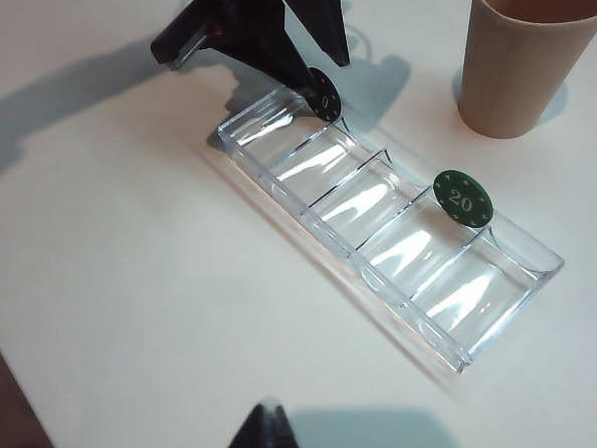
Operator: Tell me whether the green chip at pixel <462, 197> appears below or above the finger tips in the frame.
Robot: Above
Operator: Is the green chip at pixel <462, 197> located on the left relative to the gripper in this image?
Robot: No
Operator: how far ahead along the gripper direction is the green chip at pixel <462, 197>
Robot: 7 in
